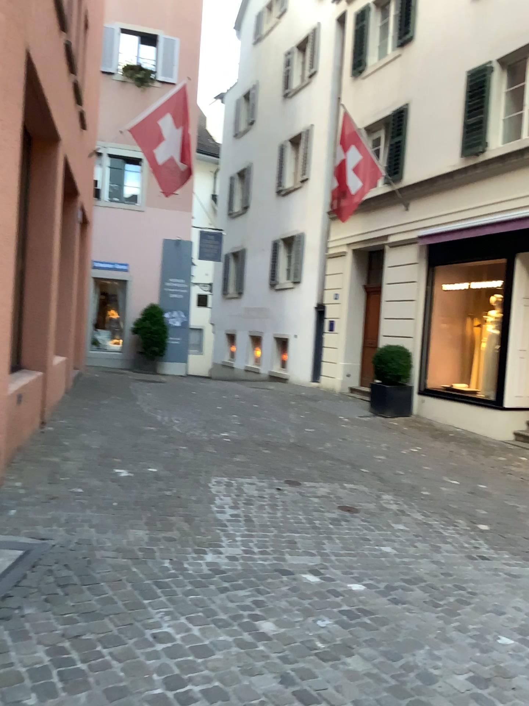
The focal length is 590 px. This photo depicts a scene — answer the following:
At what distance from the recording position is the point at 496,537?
485cm

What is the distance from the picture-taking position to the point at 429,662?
262cm

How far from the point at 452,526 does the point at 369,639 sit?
2.49 m

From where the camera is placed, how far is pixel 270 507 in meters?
4.80

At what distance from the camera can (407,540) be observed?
440 centimetres

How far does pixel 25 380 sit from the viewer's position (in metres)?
4.34

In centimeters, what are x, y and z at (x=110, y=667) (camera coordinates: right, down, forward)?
(-58, 121, 221)

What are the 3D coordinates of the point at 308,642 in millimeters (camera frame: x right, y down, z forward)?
(201, 1320, 2611)

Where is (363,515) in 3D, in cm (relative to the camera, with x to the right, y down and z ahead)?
(84, 142, 489)

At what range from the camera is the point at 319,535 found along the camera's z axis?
424cm

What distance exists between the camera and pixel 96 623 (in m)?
2.49

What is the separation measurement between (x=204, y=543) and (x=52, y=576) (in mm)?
1051

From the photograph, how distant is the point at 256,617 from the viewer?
276 cm

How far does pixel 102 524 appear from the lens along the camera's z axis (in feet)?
12.3
